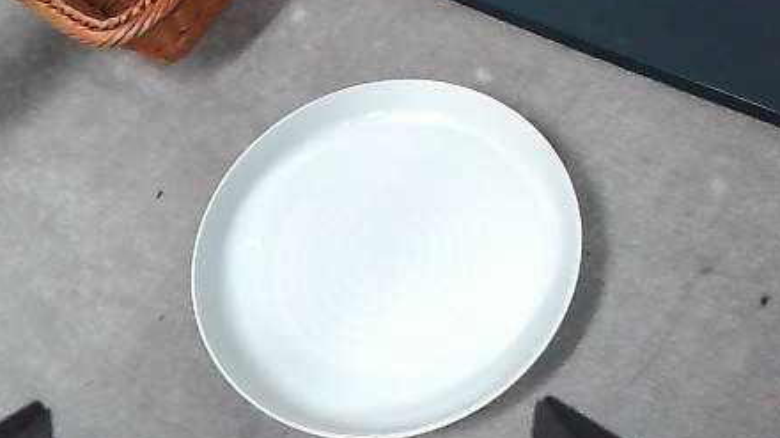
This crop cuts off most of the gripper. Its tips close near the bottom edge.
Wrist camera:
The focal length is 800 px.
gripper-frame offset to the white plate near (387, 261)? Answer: 4.5 cm to the right / 7.8 cm down / 24.6 cm forward
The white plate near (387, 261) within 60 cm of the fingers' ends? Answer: yep
